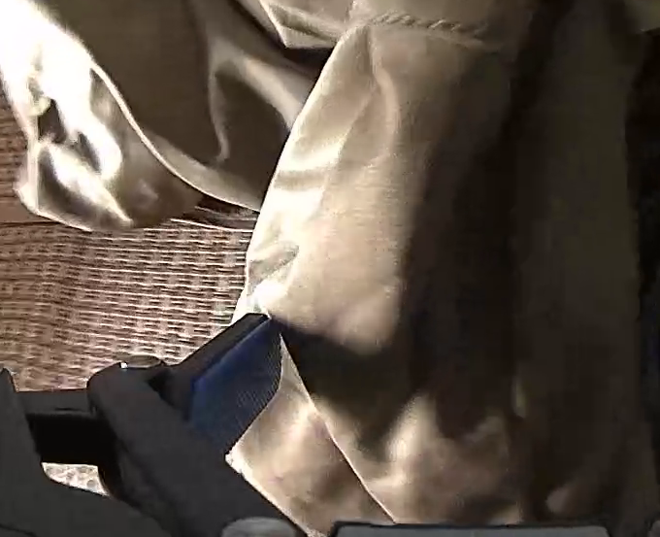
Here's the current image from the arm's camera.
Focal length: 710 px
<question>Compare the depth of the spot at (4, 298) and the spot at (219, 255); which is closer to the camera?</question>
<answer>Out of the spot at (4, 298) and the spot at (219, 255), closest to the camera is the spot at (219, 255).</answer>
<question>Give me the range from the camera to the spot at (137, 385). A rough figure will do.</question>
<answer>The distance from the camera to the spot at (137, 385) is 9 cm.</answer>
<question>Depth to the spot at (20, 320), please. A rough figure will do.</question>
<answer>Along the camera's viewing axis, the spot at (20, 320) is 44 cm out.</answer>
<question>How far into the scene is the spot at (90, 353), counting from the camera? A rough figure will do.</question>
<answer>Along the camera's viewing axis, the spot at (90, 353) is 41 cm out.</answer>
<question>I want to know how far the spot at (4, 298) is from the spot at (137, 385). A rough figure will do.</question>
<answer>The direct distance between the spot at (4, 298) and the spot at (137, 385) works out to 41 cm.</answer>
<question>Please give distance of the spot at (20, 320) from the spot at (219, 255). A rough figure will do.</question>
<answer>From the spot at (20, 320) to the spot at (219, 255) it is 16 cm.</answer>
